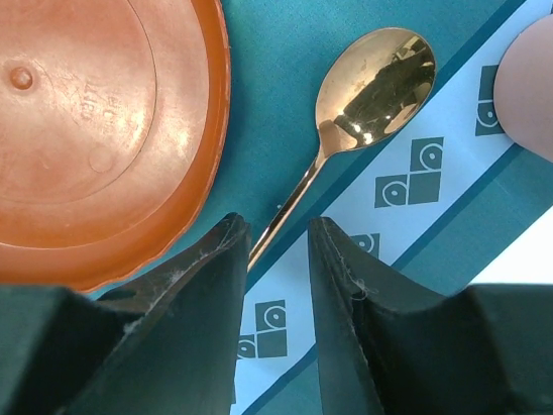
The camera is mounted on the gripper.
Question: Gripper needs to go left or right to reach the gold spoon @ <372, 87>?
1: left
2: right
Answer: 2

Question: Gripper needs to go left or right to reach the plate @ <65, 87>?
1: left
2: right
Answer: 1

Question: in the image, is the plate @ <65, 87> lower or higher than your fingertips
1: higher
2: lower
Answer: 1

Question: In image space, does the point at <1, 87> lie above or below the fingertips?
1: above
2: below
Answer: 1

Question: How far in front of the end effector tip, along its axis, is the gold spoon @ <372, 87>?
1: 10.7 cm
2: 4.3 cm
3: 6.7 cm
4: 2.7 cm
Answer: 2

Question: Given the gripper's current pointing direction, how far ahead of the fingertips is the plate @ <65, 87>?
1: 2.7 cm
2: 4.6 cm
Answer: 2

